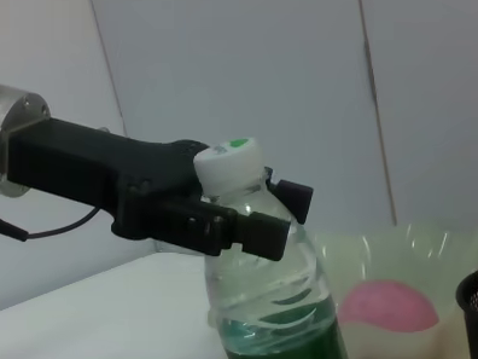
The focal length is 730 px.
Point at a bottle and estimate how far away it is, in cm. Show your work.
Position in the image: (273, 310)
Edges: (221, 336), (330, 298)
Apparent size = √((330 - 221)² + (336 - 298)²) = 115 px
Real size ≈ 5.6 cm
Depth = focal length × real size / apparent size = 730 × 5.6 / 115 = 35.5 cm
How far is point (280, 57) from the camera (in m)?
0.664
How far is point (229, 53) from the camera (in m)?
0.717
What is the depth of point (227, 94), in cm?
74.2
